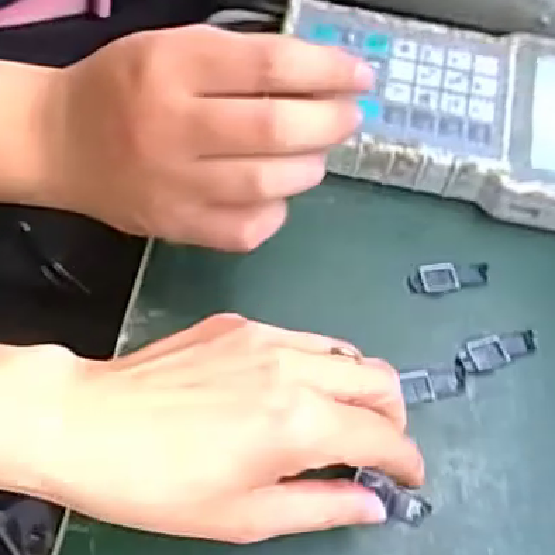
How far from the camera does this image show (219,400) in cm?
27.0

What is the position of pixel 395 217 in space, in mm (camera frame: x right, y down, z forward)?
(60, -30, 418)

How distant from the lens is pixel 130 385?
278 mm

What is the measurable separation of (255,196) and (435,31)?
0.185 metres

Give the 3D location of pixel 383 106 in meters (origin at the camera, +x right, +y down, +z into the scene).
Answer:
(0.054, -0.087, 0.421)

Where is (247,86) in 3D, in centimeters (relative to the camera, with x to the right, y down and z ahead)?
(-1.2, -7.4, 32.0)

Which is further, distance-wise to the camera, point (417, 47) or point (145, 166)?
point (417, 47)

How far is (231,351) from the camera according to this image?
0.935 feet

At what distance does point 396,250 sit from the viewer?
40.7 cm

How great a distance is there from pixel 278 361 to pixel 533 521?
5.84 inches

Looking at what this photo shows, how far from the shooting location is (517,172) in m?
0.406

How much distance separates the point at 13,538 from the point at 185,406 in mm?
91

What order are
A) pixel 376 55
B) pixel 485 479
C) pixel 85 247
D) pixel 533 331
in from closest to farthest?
pixel 485 479, pixel 533 331, pixel 376 55, pixel 85 247

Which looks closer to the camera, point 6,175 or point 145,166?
point 145,166

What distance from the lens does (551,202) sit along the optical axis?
40.6cm

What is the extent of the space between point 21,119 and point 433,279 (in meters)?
0.208

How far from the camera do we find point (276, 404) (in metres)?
0.268

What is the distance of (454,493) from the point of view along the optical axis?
34.9 centimetres

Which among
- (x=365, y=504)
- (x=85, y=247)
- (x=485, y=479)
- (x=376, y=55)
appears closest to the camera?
(x=365, y=504)

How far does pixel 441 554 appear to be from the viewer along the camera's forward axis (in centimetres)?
33.6

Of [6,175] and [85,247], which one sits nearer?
[6,175]

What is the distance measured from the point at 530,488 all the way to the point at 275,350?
0.485 feet

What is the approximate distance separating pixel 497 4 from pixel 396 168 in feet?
0.400
